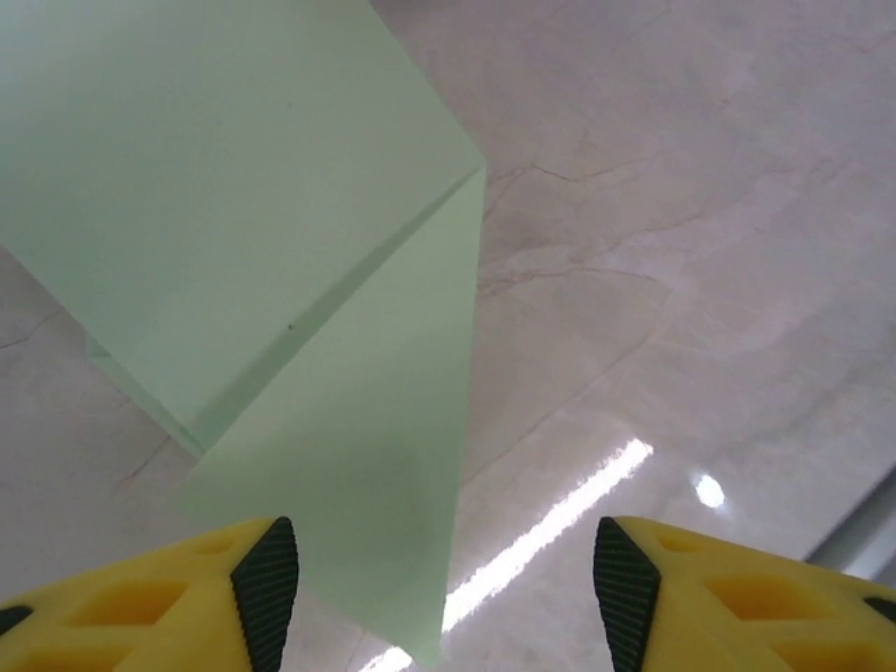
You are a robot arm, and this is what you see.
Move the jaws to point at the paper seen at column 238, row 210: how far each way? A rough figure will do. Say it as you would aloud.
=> Left five centimetres / up four centimetres
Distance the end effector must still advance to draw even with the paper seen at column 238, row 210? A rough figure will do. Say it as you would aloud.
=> Five centimetres
